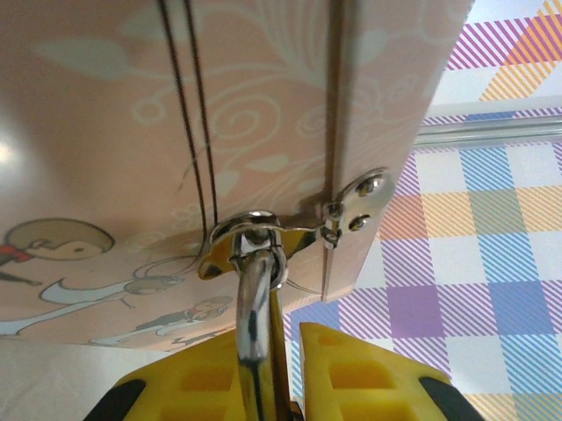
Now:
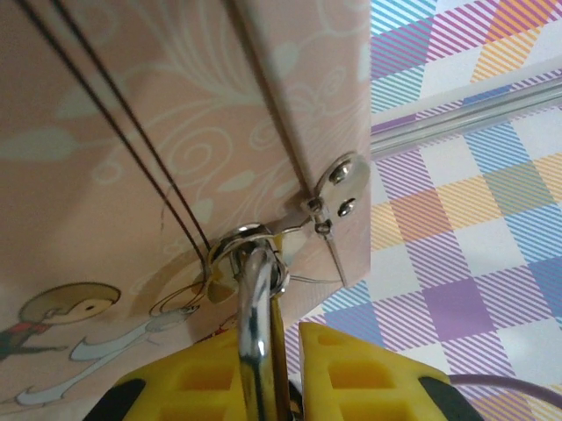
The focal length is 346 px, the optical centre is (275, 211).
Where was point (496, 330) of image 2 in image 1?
[445, 337]
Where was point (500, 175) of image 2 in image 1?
[483, 196]
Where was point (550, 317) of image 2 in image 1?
[495, 334]
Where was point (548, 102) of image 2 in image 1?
[544, 136]
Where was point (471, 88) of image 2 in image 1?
[478, 106]
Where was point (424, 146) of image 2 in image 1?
[420, 152]
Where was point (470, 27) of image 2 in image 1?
[493, 45]
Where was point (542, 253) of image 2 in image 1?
[502, 275]
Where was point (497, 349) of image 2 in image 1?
[441, 354]
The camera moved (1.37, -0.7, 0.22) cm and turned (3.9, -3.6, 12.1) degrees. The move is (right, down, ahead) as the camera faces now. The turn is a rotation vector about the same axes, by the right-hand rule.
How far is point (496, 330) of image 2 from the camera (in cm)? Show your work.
In image 1: (445, 337)
Lens distortion: small
With the camera's turn undone = (445, 337) rotated by (-3.9, 3.6, -12.1) degrees = (504, 326)
Disparity in x = 504 − 496 = 8 px, too small to triangulate
Depth ≈ 54.9 cm
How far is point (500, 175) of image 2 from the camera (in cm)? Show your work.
In image 1: (483, 196)
Lens distortion: small
With the camera's turn undone = (483, 196) rotated by (-3.9, 3.6, -12.1) degrees = (507, 172)
Disparity in x = 507 − 500 = 7 px, too small to triangulate
Depth ≈ 63.4 cm
